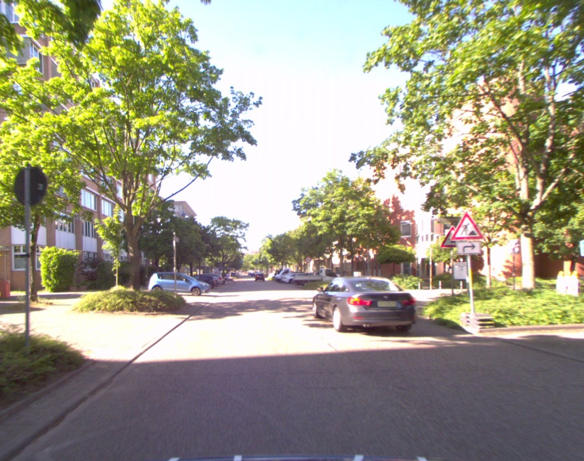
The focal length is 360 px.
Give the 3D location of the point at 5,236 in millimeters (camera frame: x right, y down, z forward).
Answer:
(-23579, 362, 26348)

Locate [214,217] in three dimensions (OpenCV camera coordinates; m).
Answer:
(-16.52, -2.59, 74.11)

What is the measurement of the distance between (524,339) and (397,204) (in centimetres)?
3927

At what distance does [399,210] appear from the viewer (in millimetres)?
46798

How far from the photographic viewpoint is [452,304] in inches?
463

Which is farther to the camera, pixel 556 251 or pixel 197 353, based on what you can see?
pixel 556 251

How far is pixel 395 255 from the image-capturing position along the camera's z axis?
133 feet

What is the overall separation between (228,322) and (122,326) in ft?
11.4

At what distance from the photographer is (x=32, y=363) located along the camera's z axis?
4.61 meters

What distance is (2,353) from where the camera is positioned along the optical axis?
4505 mm

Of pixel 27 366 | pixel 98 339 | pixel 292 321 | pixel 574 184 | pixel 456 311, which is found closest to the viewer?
pixel 27 366

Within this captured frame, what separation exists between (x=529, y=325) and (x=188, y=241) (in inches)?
1145

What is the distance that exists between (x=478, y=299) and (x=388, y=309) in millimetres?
5730

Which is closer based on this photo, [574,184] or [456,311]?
[456,311]

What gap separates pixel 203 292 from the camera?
23.9 m

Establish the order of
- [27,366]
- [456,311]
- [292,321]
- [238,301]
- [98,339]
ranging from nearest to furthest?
[27,366] → [98,339] → [456,311] → [292,321] → [238,301]

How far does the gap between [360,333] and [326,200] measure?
908 inches

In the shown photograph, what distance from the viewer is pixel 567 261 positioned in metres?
37.1

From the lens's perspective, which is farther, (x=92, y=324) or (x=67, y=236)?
(x=67, y=236)

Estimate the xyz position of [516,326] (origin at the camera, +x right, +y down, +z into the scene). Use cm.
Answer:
(544, 243, 959)

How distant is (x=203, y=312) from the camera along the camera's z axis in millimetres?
15097

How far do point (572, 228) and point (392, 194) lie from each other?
61.8ft

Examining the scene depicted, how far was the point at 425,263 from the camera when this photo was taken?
45209mm
